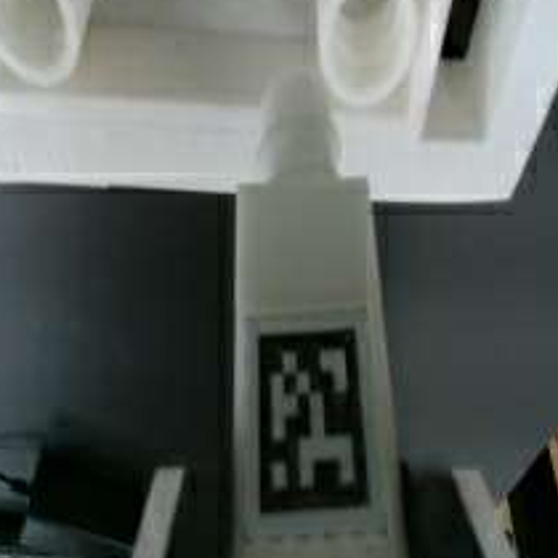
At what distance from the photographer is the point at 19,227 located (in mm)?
235

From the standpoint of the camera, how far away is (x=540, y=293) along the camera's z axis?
26.0 centimetres

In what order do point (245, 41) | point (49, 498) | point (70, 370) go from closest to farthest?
point (245, 41) → point (70, 370) → point (49, 498)

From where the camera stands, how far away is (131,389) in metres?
0.320

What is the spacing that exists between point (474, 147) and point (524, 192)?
0.247ft

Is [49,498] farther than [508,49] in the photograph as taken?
Yes

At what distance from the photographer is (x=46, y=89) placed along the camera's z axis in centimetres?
15.8

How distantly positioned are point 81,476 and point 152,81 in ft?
0.974

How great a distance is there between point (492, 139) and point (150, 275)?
187 mm

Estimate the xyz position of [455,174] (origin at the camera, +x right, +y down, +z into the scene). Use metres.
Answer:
(0.072, -0.024, 0.171)

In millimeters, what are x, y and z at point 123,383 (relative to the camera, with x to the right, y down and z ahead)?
(-116, 44, 316)

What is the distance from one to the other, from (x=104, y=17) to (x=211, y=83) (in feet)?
0.153

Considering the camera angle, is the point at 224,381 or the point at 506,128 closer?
the point at 506,128

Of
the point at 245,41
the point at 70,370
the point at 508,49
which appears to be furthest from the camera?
the point at 70,370

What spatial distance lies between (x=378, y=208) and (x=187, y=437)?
0.692 feet

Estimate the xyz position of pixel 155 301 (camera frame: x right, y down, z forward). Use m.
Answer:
(-0.078, 0.008, 0.267)

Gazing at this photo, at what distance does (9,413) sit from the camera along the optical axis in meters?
0.337

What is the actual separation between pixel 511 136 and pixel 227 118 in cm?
11.0

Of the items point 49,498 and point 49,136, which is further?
point 49,498

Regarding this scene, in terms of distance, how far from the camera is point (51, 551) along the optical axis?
0.398 m

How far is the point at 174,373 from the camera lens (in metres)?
0.308

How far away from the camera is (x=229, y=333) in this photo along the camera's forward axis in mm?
283

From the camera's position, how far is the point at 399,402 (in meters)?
0.328
